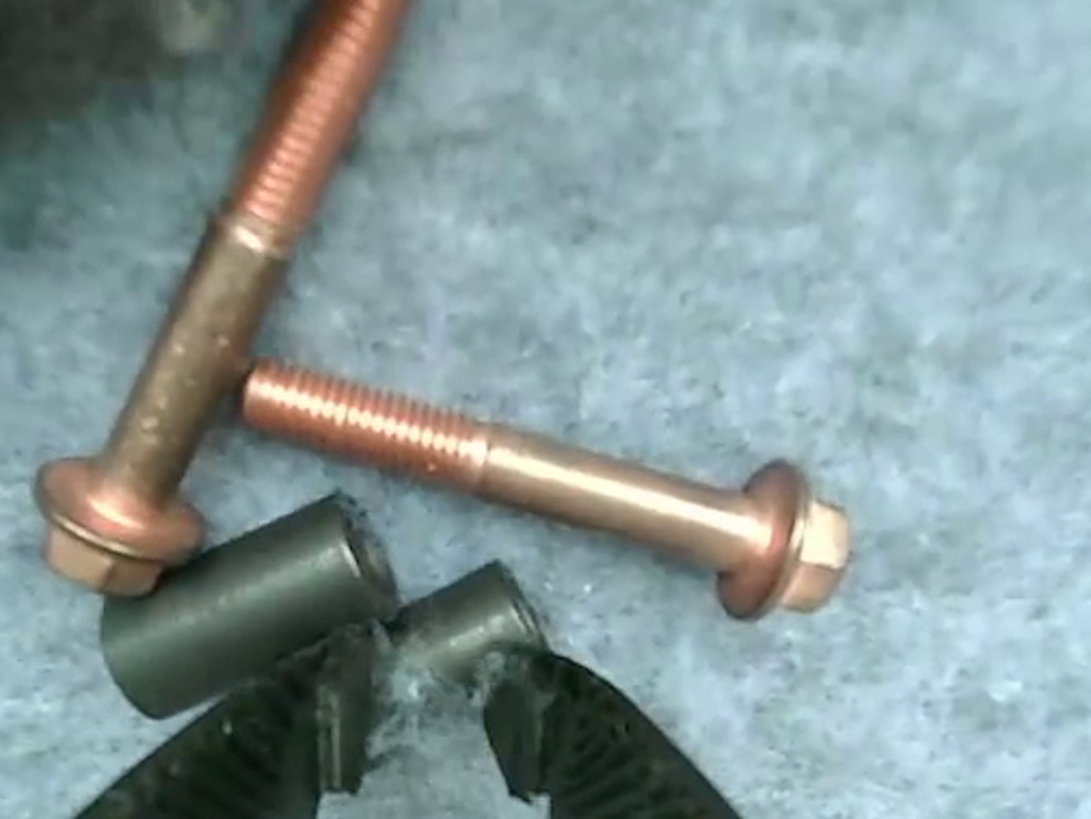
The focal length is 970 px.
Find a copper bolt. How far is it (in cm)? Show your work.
Pixel: (772, 541)
Edge pixels: (353, 460), (847, 556)
Apparent size = sqrt((847 - 353)^2 + (556 - 460)^2) = 503 px
Real size: about 6.0 cm
Depth = focal length * real size / apparent size = 970 * 6.0 / 503 = 11.6 cm
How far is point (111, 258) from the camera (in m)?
0.108
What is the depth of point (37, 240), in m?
0.107
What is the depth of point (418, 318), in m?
0.113
